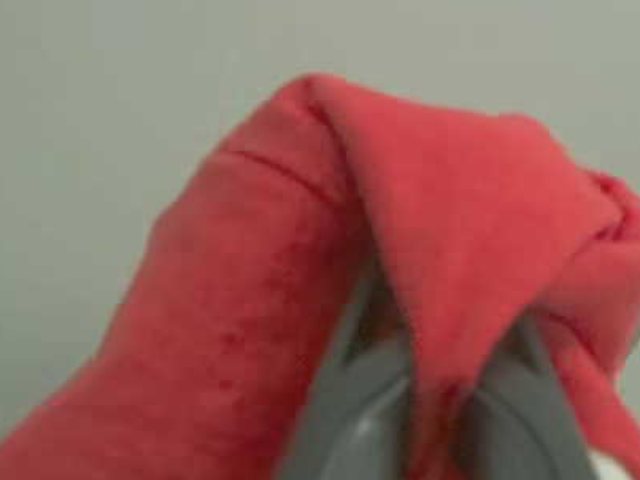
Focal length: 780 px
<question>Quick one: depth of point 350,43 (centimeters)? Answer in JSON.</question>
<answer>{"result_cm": 64.8}</answer>
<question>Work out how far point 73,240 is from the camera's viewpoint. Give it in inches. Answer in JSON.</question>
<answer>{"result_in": 25.2}</answer>
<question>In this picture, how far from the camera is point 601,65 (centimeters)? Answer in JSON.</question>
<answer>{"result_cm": 80.4}</answer>
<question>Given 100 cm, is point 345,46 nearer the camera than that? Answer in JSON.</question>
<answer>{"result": true}</answer>
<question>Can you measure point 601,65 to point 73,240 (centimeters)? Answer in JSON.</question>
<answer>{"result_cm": 55.1}</answer>
